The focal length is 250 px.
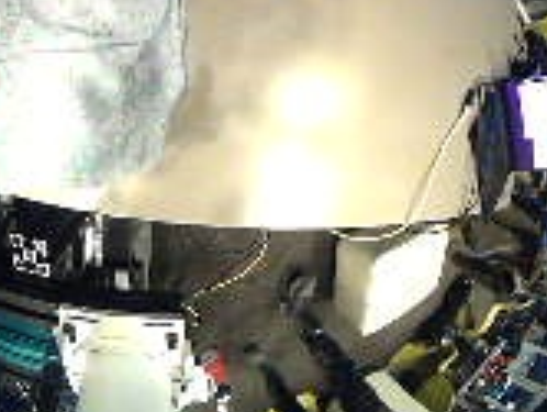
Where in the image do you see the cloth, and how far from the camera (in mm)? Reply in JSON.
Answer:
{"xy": [74, 24], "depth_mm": 146}

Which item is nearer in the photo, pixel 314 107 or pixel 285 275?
pixel 314 107

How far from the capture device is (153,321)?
23.6 cm

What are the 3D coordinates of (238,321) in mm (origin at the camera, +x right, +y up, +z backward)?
(-171, -622, -1312)

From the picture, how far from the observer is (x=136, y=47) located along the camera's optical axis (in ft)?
0.604

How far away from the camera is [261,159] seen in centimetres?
28.8

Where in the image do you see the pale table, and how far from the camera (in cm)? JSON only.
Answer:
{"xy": [350, 84], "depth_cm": 30.6}

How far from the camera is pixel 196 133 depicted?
24.9 cm

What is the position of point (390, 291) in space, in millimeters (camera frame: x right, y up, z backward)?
(537, -420, -1122)

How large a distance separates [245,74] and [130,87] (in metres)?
0.126

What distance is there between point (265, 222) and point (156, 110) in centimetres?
18.4

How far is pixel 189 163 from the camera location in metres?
0.256

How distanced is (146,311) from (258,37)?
0.326 metres

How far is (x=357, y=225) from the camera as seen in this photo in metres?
0.384

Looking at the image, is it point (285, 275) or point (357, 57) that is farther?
point (285, 275)

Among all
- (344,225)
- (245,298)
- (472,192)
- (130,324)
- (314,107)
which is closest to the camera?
(130,324)

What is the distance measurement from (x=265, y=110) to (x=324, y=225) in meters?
0.180

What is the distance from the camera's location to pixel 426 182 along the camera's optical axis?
43.7cm

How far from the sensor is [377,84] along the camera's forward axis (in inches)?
12.80
